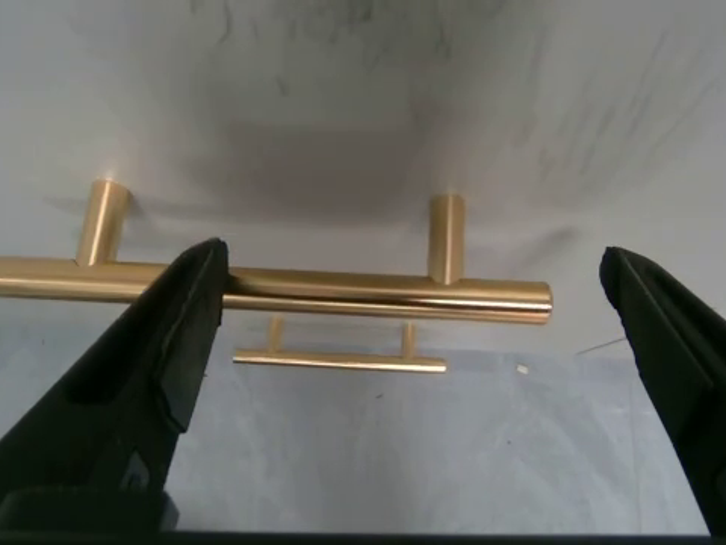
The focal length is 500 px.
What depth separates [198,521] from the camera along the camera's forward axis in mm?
495

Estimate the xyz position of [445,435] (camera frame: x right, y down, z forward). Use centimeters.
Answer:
(8.5, 16.8, 50.9)

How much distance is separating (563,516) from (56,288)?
0.507 meters

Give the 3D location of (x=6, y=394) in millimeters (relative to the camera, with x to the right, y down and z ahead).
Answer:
(-361, 124, 515)

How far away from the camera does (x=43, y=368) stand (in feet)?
1.692

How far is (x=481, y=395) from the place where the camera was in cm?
51.5

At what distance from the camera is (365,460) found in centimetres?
50.7

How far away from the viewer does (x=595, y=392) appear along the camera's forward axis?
1.672 feet

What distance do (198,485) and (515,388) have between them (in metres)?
0.337

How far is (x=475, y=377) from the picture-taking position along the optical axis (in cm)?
51.5

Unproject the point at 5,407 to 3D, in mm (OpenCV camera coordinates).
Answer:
(-361, 137, 513)

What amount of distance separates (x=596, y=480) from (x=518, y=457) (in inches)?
3.21

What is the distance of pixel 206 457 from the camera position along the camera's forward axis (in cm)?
50.8

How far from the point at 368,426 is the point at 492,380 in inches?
5.41

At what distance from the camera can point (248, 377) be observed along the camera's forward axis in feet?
1.704

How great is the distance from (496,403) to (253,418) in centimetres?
25.3

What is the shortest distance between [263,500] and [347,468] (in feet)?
0.291

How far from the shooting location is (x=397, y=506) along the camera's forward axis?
49.6 centimetres
